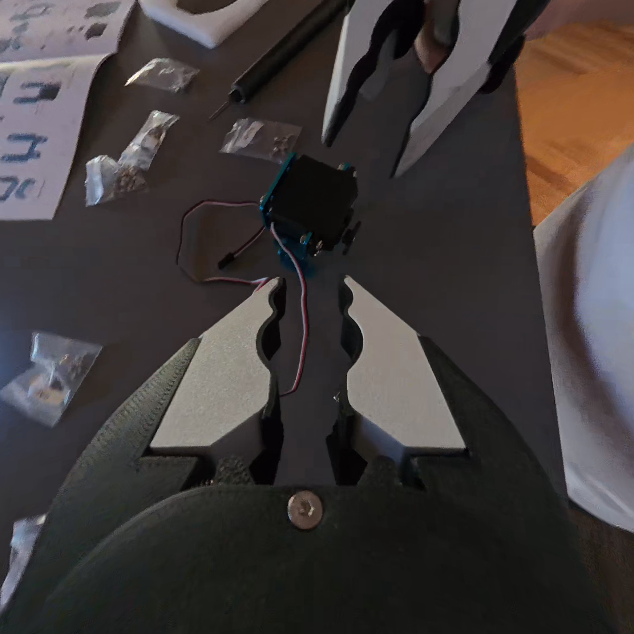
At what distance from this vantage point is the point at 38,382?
202mm

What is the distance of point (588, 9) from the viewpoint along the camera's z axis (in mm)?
192

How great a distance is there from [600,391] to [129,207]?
35.7 cm

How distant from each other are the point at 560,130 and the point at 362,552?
1.93m

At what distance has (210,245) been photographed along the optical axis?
228 millimetres

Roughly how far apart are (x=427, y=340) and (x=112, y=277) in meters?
0.25

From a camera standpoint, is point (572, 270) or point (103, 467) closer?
point (103, 467)

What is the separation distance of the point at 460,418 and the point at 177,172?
284 millimetres

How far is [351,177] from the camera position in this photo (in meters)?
0.16

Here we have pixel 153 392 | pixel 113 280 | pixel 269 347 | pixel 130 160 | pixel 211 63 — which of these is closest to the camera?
pixel 153 392

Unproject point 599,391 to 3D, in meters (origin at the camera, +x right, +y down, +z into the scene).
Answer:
(0.157, 0.041, 0.166)

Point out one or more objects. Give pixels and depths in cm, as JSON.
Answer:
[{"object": "bench", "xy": [437, 258], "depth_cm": 20.3}, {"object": "servo", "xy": [313, 198], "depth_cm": 15.9}]

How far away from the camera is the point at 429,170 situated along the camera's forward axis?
0.22 m

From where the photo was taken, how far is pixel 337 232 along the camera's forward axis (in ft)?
0.51

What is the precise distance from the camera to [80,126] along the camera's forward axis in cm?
27.5

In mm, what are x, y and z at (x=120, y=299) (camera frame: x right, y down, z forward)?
(-153, -15, 226)

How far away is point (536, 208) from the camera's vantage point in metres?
1.26

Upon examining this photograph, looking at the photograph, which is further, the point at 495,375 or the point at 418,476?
the point at 495,375
